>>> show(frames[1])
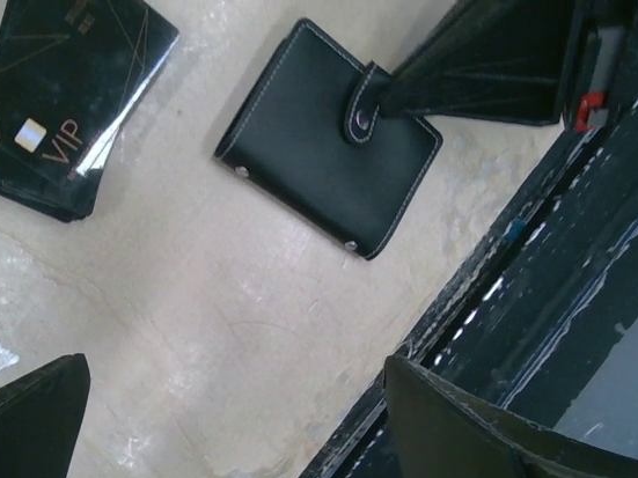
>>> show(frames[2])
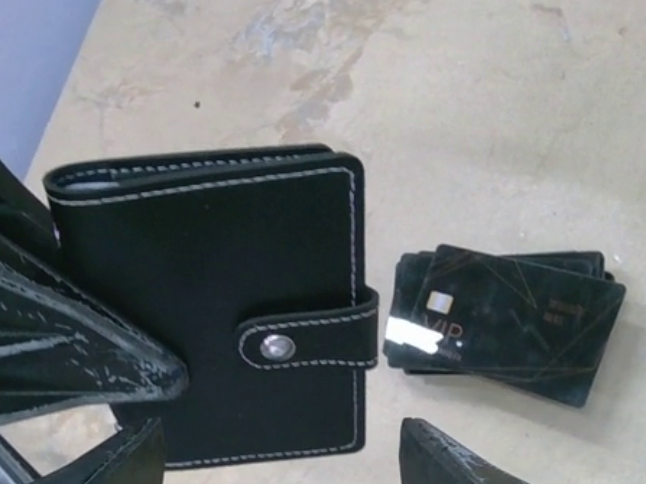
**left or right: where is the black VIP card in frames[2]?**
right

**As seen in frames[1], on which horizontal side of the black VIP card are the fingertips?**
right

